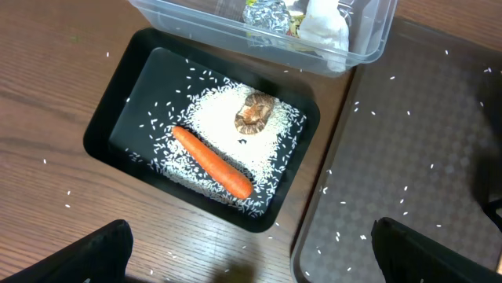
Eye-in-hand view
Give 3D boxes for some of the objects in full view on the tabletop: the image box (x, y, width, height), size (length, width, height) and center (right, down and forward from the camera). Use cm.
black rectangular tray: [84, 28, 236, 205], [28.5, 20.6, 2.3], [-6.5, -1.8, 35.5] cm

